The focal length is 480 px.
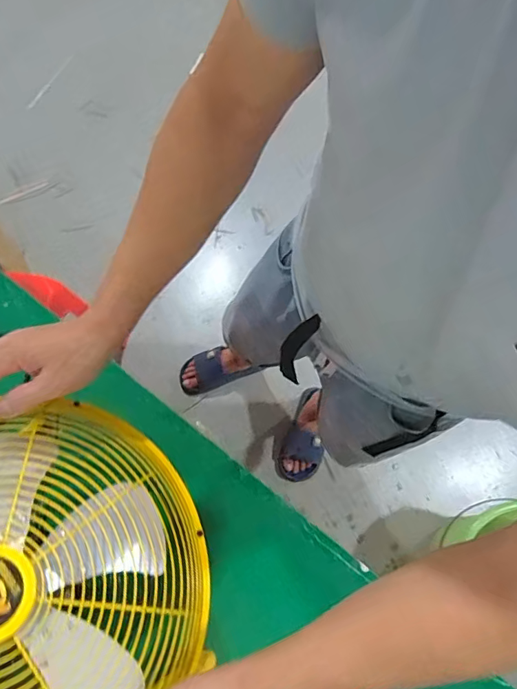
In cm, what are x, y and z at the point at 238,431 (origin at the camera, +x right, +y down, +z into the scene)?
(-6.5, 27.0, 142.6)

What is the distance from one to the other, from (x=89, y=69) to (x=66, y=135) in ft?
0.97

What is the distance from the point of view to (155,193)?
0.43m

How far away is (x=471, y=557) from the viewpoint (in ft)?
1.19

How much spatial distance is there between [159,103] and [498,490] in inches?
68.83

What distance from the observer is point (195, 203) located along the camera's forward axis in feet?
1.47

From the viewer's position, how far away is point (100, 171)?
169.4 centimetres

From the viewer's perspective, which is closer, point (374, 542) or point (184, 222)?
point (184, 222)

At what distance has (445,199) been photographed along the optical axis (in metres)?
0.26

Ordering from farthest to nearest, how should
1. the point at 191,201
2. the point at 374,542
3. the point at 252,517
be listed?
1. the point at 374,542
2. the point at 252,517
3. the point at 191,201

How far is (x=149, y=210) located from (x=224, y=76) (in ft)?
0.41

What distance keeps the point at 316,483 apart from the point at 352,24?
1.26 metres

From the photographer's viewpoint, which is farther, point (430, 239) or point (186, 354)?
point (186, 354)

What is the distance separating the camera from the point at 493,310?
28.0 centimetres

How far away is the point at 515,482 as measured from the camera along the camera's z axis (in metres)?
1.34

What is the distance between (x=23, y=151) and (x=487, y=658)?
1.97 metres

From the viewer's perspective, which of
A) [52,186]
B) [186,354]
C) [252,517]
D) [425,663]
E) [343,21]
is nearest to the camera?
[343,21]

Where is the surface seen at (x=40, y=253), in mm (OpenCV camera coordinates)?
(-728, -297, 1550)

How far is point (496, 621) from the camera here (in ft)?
1.06

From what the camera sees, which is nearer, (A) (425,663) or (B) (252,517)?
(A) (425,663)

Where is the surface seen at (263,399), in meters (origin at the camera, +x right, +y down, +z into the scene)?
(0.009, 0.173, 1.443)

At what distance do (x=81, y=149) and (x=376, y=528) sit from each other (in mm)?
1573

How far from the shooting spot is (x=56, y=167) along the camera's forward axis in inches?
65.50
